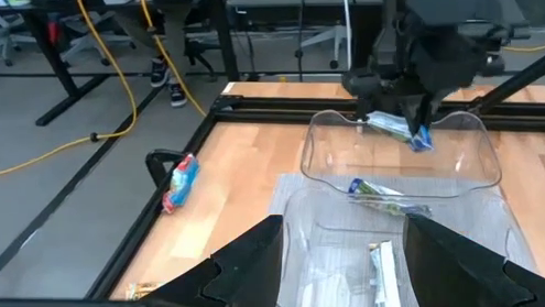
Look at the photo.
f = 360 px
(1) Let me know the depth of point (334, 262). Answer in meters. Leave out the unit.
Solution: 0.48
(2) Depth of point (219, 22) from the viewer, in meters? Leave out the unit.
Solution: 2.32
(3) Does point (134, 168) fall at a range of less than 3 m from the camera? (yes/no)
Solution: Yes
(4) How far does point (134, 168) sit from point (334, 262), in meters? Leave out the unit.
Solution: 2.01
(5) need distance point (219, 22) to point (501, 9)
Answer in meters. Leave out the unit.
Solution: 1.73
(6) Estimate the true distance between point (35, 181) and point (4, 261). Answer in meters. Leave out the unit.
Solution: 0.65
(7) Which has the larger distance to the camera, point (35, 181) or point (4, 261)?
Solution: point (35, 181)
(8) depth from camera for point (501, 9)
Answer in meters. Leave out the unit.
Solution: 0.94
